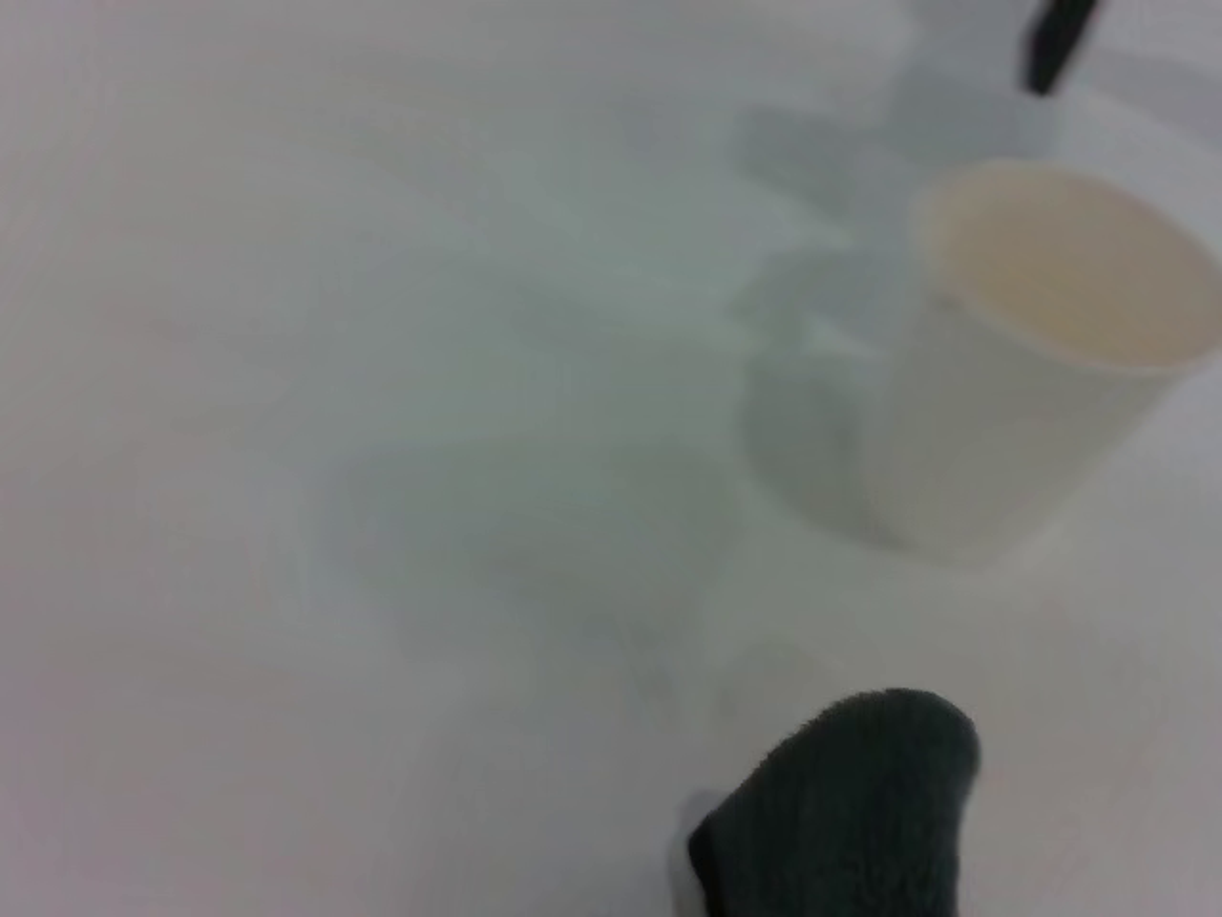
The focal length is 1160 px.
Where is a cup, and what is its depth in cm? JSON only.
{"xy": [1022, 362], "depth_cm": 22.6}
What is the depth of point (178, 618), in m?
0.250
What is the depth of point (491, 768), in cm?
23.8
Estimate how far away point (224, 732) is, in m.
0.234
